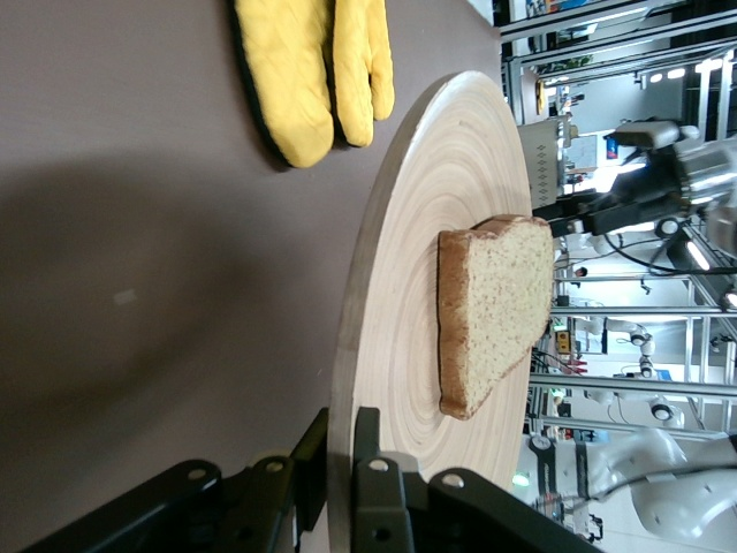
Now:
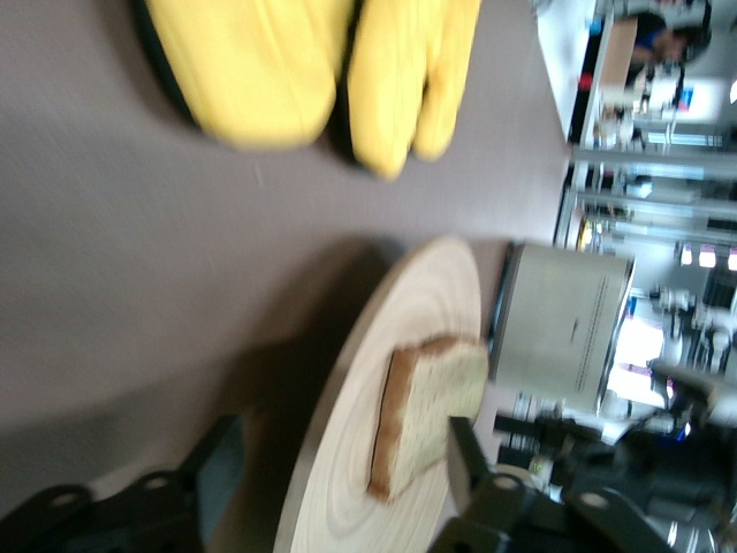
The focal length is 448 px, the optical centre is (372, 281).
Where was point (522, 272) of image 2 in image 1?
hidden
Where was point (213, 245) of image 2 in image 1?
[307, 213]
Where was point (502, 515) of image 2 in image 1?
on the gripper
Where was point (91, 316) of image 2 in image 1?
[282, 255]
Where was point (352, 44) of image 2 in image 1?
[332, 89]
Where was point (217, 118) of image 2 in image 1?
[299, 159]
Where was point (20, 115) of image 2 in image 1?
[247, 189]
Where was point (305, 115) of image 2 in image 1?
[326, 139]
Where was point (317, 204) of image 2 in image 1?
[338, 175]
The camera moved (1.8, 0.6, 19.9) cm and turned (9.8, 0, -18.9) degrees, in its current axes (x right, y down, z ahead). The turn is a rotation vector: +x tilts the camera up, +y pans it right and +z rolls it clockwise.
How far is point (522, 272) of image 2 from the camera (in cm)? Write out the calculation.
Match in image 1: hidden, so can't triangulate
Depth ≈ 70.0 cm
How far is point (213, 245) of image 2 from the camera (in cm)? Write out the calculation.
Match in image 1: (307, 213)
Lens distortion: small
Corrected for the turn = (307, 213) rotated by (-9.8, 0, 18.9) degrees = (321, 272)
Shift in x = 321 - 213 = 108 px
Pixels from centre = 321 - 372 = -51 px
Depth = (focal length * move right - pixels from centre * move ahead) / shift = (448 * 1.8 - (-51) * 19.9) / 108 = (806.4 - (-1014.9)) / 108 = 1821.3 / 108 = 16.9 cm
